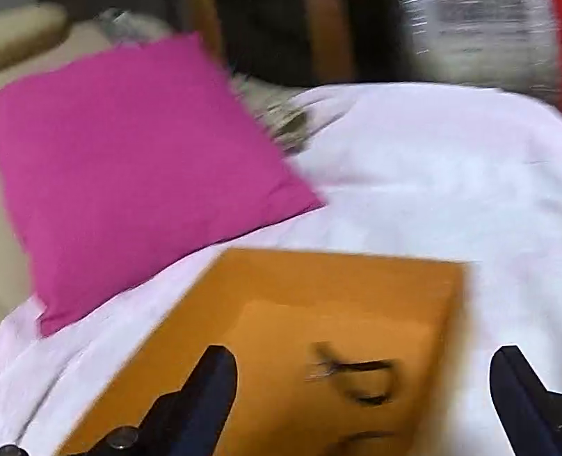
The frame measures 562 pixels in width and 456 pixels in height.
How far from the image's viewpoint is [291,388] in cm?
27.9

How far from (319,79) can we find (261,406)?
0.825 m

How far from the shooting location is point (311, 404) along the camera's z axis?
261 millimetres

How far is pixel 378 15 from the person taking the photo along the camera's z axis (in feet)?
3.158

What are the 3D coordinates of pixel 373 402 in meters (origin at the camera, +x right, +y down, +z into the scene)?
(0.055, 0.109, 0.245)

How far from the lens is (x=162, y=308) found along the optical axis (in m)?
0.427

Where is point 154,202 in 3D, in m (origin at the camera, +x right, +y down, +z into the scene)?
(-0.146, -0.029, 0.475)

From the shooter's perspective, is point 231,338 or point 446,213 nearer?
point 231,338

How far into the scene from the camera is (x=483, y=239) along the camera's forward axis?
386mm

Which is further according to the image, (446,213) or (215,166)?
(215,166)

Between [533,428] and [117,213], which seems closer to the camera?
[533,428]

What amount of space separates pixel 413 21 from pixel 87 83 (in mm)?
789

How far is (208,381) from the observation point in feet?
0.326

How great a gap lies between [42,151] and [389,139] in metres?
0.474

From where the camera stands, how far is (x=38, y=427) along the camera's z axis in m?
0.314

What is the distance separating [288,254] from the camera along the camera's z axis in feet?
1.055

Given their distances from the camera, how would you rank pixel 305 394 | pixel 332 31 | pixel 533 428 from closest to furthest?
1. pixel 533 428
2. pixel 305 394
3. pixel 332 31

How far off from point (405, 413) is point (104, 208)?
14.91 inches

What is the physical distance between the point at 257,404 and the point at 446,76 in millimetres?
960

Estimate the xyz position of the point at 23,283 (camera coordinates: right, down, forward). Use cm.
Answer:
(-34.5, 6.8, 49.1)

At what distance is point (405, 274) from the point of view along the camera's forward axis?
27.3 centimetres

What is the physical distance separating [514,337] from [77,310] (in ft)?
1.426

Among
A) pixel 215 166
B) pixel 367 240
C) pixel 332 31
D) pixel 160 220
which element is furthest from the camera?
pixel 332 31
